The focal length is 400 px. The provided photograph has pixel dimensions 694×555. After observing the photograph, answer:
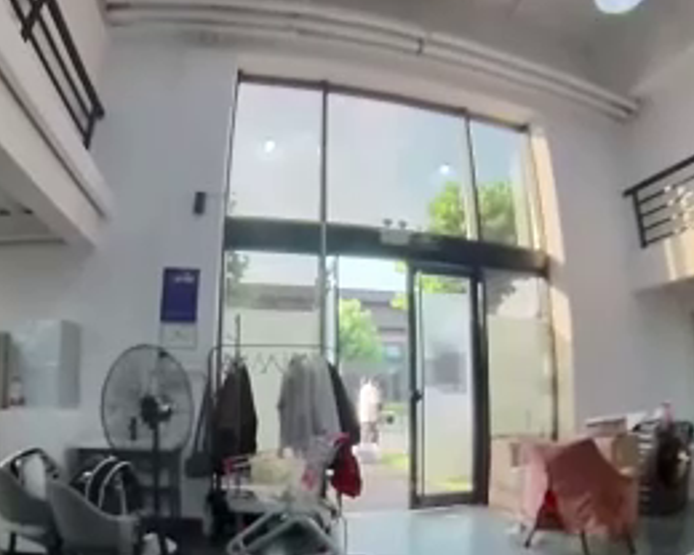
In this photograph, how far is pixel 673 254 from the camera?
391.8 centimetres

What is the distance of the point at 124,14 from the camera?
338.6 centimetres

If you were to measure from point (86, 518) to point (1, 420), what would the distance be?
1662mm

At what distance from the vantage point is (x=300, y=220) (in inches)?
150.25

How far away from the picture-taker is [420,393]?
3703mm

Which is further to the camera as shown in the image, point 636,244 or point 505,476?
point 636,244

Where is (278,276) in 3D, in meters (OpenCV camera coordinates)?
(-0.610, -0.020, 3.631)

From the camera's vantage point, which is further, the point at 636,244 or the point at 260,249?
the point at 636,244

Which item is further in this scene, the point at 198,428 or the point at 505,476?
the point at 505,476

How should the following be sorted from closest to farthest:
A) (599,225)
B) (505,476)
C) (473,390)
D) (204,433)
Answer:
(204,433), (505,476), (473,390), (599,225)

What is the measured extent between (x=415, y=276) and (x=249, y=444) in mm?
2280

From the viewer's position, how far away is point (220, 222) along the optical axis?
3.37 metres

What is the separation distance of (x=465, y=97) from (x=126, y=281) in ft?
13.34

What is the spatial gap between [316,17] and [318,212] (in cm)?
196.5

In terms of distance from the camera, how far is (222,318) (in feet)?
11.01

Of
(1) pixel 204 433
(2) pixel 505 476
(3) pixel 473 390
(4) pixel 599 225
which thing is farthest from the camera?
(4) pixel 599 225

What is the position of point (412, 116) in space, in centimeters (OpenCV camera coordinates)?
(73.7, -184.7, 457.4)

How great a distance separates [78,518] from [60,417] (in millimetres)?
1445

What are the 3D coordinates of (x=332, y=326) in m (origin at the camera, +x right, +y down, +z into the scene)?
(-0.131, 0.445, 3.643)

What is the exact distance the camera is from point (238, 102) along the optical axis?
4018mm

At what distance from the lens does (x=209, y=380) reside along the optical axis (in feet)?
9.80

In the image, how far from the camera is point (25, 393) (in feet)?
7.65

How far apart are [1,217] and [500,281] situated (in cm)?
482.1
